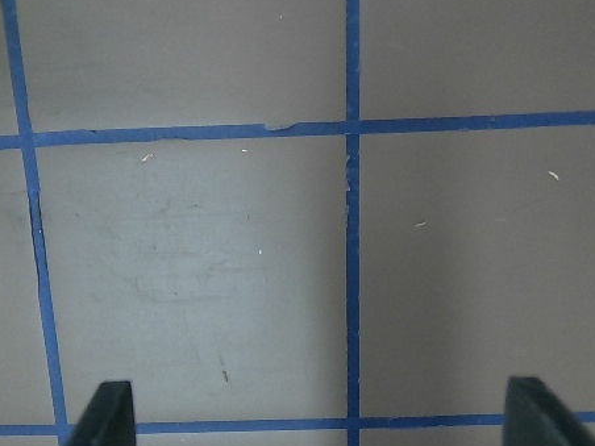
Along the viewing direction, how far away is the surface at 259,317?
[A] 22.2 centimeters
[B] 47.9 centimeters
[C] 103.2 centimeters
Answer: B
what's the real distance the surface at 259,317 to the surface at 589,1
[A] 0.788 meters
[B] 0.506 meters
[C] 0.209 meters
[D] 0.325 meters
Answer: D
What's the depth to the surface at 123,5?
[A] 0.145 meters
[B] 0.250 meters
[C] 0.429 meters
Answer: C
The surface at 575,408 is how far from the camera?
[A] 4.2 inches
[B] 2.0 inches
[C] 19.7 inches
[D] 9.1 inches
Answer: C
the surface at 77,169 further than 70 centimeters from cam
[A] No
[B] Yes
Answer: A
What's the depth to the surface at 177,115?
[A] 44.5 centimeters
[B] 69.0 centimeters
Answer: A
